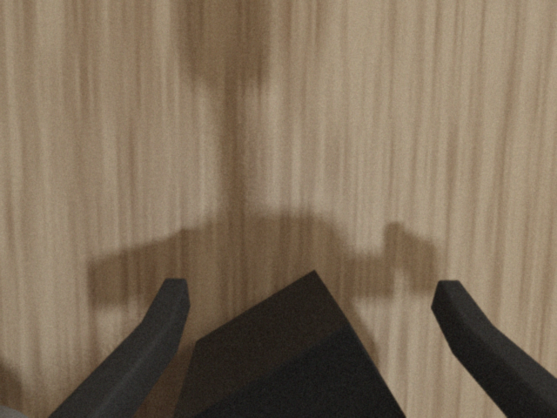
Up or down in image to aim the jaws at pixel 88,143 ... up
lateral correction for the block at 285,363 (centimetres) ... left 0.8
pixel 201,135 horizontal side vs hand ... left
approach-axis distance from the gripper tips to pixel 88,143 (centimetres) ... 4.8
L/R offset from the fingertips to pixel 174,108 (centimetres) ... left 5.1
